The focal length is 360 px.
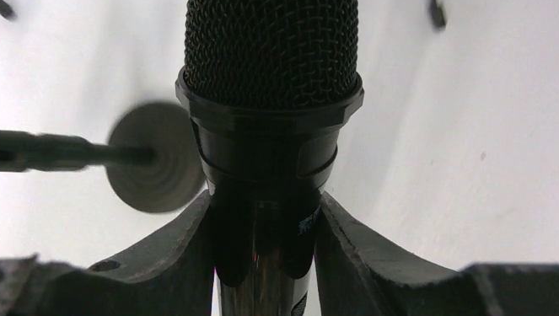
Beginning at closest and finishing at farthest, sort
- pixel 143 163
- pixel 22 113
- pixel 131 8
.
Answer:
pixel 143 163
pixel 131 8
pixel 22 113

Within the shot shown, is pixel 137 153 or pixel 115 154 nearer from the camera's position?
pixel 115 154

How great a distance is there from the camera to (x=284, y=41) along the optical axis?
0.082m

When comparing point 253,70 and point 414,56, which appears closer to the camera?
point 253,70

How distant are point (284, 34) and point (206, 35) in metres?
0.019

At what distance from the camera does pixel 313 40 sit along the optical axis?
8.3 centimetres

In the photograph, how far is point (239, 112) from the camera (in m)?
0.087

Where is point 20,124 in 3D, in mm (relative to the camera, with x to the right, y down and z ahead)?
(-292, -38, 395)

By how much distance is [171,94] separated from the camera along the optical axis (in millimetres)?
356

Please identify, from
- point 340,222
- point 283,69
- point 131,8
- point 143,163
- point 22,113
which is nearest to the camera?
point 283,69

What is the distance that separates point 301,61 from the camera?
0.084 metres

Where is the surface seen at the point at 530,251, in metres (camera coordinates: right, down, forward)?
(0.195, 0.073, 0.288)

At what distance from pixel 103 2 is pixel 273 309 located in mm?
378

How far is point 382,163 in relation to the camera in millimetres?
313

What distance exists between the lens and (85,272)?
4.0 centimetres

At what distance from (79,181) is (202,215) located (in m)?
0.329

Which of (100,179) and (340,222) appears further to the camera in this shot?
(100,179)

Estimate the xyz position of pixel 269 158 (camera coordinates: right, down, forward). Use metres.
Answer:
(-0.003, 0.000, 0.096)

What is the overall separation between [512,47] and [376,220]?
17.7 cm

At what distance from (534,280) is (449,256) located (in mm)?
298

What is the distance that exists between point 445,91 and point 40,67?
1.368 ft

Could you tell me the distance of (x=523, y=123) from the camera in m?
0.291

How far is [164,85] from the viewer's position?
1.175 ft
